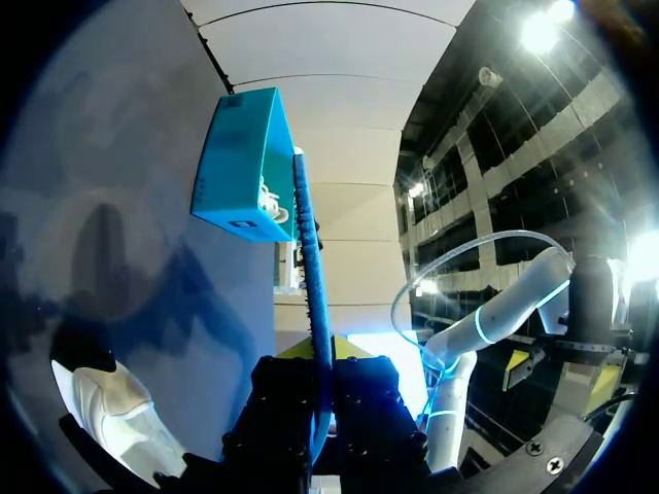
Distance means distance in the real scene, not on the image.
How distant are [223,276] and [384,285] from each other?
2045 mm

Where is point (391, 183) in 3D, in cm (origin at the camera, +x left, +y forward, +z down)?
(-93.4, 295.0, -99.1)

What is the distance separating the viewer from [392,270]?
2.391 meters

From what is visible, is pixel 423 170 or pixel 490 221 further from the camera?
pixel 423 170

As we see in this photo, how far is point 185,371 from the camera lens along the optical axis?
0.290 metres

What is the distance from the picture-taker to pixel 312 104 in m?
1.771

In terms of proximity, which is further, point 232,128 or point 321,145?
point 321,145

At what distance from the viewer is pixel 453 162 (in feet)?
16.193

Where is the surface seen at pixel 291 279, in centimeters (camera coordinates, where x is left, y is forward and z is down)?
(29.8, 181.2, 23.1)

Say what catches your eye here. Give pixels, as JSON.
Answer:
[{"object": "insole", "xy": [312, 271]}]

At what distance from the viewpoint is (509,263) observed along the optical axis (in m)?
3.190

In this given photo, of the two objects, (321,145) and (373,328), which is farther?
(321,145)

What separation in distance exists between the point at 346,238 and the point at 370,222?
372mm

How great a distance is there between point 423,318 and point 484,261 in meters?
3.001

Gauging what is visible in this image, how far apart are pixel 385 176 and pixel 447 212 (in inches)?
132.31

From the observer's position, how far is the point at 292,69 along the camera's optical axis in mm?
1325

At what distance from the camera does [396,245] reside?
8.300 feet

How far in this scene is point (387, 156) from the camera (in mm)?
2500
